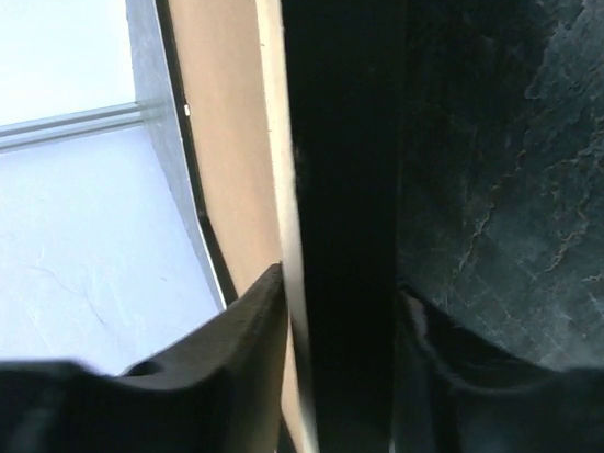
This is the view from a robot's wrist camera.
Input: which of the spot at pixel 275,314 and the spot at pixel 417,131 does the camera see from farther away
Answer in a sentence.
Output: Seen from the camera, of the spot at pixel 275,314 and the spot at pixel 417,131 the further one is the spot at pixel 417,131.
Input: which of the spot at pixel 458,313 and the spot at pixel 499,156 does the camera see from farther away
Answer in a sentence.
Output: Seen from the camera, of the spot at pixel 458,313 and the spot at pixel 499,156 the further one is the spot at pixel 458,313.
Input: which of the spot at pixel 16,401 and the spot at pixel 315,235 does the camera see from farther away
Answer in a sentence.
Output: Seen from the camera, of the spot at pixel 16,401 and the spot at pixel 315,235 the further one is the spot at pixel 315,235.
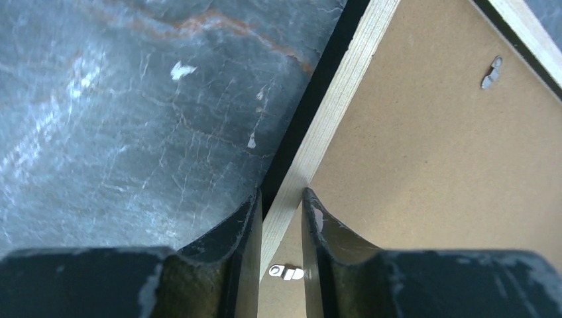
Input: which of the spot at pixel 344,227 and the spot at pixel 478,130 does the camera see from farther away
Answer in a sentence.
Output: Seen from the camera, of the spot at pixel 344,227 and the spot at pixel 478,130 the further one is the spot at pixel 478,130.
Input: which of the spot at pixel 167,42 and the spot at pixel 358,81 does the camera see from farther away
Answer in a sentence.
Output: Seen from the camera, of the spot at pixel 167,42 and the spot at pixel 358,81 the further one is the spot at pixel 358,81.
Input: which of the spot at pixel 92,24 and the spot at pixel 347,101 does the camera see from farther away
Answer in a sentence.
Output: Seen from the camera, of the spot at pixel 92,24 and the spot at pixel 347,101 the further one is the spot at pixel 347,101.
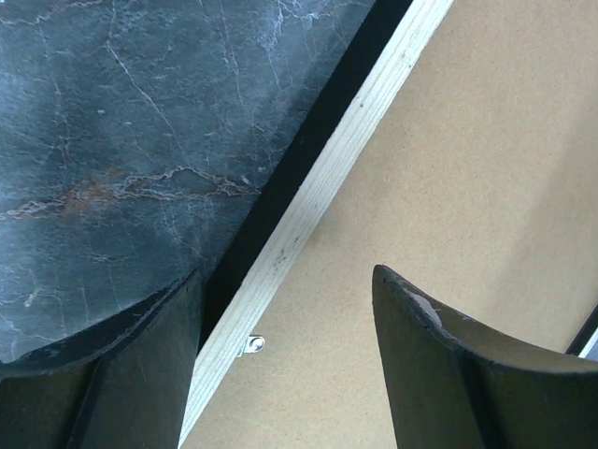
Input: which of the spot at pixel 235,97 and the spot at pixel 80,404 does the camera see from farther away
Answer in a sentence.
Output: Seen from the camera, of the spot at pixel 235,97 and the spot at pixel 80,404 the further one is the spot at pixel 235,97.
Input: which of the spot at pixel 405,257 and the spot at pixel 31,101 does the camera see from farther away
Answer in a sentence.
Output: Seen from the camera, of the spot at pixel 405,257 and the spot at pixel 31,101 the further one is the spot at pixel 405,257.
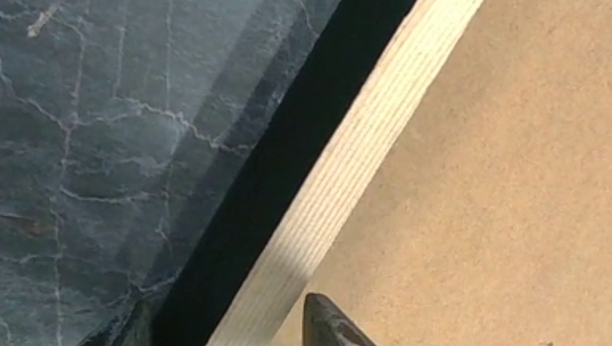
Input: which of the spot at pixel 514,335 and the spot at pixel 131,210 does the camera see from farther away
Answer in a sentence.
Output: Seen from the camera, of the spot at pixel 514,335 and the spot at pixel 131,210 the further one is the spot at pixel 514,335.
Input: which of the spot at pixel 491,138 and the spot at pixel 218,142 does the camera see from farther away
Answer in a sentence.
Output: Seen from the camera, of the spot at pixel 491,138 and the spot at pixel 218,142 the further one is the spot at pixel 491,138.
